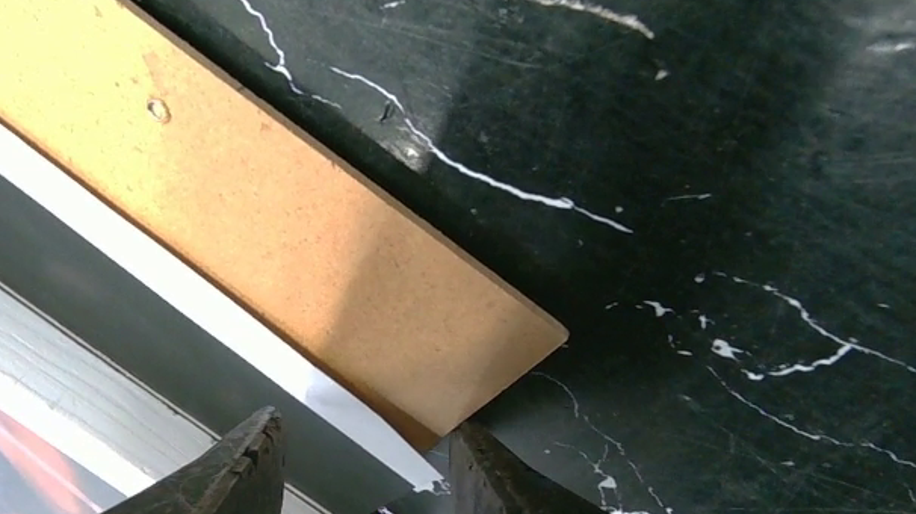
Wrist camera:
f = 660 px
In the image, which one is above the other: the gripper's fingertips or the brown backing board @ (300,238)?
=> the brown backing board @ (300,238)
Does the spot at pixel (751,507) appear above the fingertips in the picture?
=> no
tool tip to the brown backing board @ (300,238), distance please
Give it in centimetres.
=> 4.7
